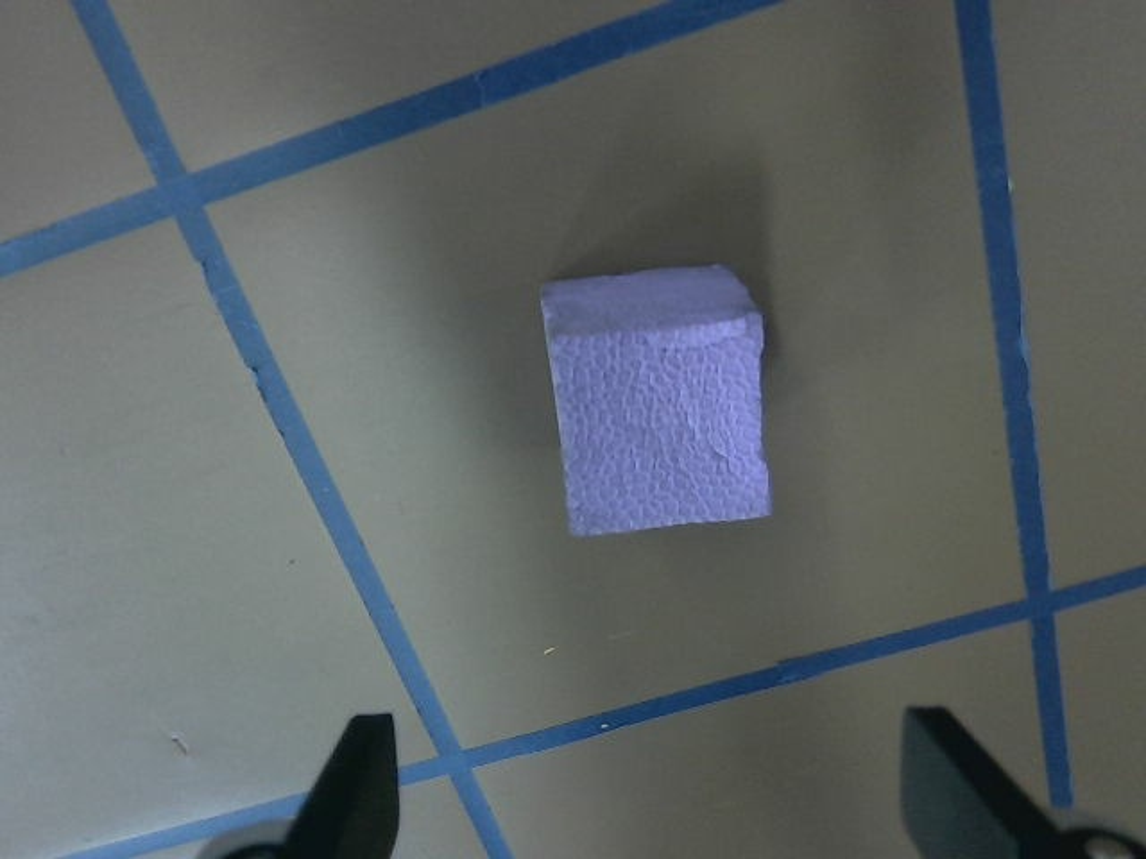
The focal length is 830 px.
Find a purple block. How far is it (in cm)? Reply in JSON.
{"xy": [654, 349], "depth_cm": 20.8}
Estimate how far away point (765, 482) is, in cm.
22.1
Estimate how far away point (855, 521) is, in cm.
30.1
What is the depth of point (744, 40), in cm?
23.9
